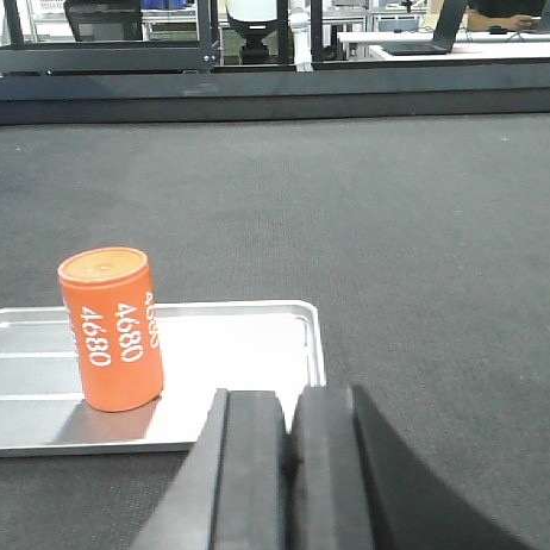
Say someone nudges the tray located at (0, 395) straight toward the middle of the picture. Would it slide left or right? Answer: right
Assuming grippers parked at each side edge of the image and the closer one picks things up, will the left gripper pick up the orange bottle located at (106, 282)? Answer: yes
